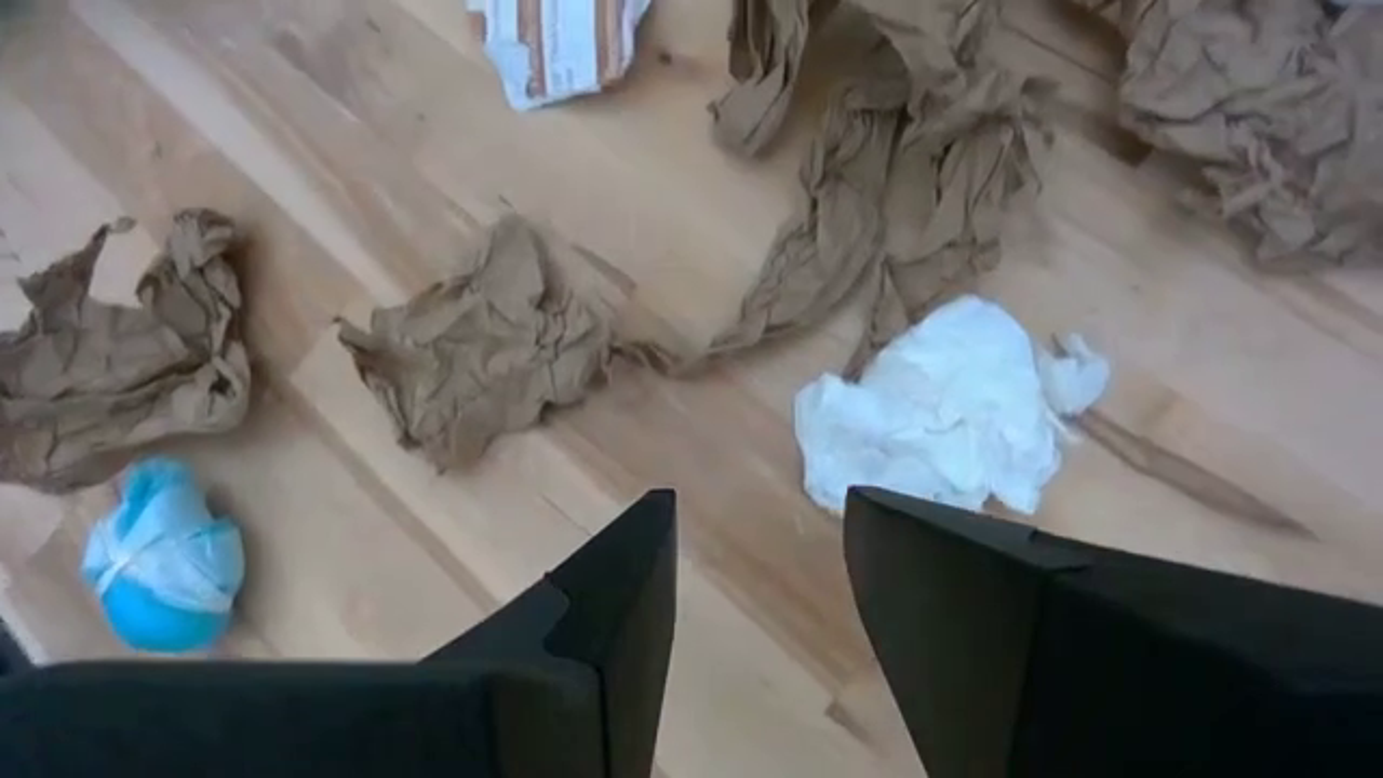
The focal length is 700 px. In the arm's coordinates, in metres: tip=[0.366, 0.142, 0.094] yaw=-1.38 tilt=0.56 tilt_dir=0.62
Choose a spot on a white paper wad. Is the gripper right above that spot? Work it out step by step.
White paper wad: at (558, 42)
Going straight down, the gripper lands at: (817, 503)
Offset right in the image ≈ -0.083 m
Offset up in the image ≈ 0.157 m
Image right, in the arm's axes = (cos(yaw), sin(yaw)) = (cos(-1.38), sin(-1.38)) = (0.190, -0.982)
Image up, in the arm's axes = (-sin(yaw), cos(yaw)) = (0.982, 0.190)
Move = offset right × image right + offset up × image up = -0.083 × (0.190, -0.982) + 0.157 × (0.982, 0.190) = (0.138, 0.111) m
New position = tip + move = (0.366, 0.142) + (0.138, 0.111) = (0.504, 0.253) m
Length of the move = √(0.138² + 0.111²) = 0.177 m
Lined up (within 0.02 m)? 0.177 ≥ 0.02, so no
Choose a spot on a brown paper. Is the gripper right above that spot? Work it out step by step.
Brown paper: at (122, 377)
Going straight down, the gripper lands at: (817, 503)
Offset right in the image ≈ -0.223 m
Offset up in the image ≈ 0.041 m
Image right, in the arm's axes = (cos(yaw), sin(yaw)) = (cos(-1.38), sin(-1.38)) = (0.190, -0.982)
Image up, in the arm's axes = (-sin(yaw), cos(yaw)) = (0.982, 0.190)
Move = offset right × image right + offset up × image up = -0.223 × (0.190, -0.982) + 0.041 × (0.982, 0.190) = (-0.002, 0.227) m
New position = tip + move = (0.366, 0.142) + (-0.002, 0.227) = (0.364, 0.369) m
Length of the move = √((-0.002)² + 0.227²) = 0.227 m
Lined up (within 0.02 m)? 0.227 ≥ 0.02, so no
